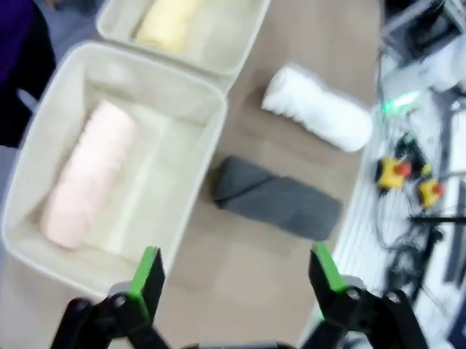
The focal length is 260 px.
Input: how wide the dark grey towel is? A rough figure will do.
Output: 0.07 m
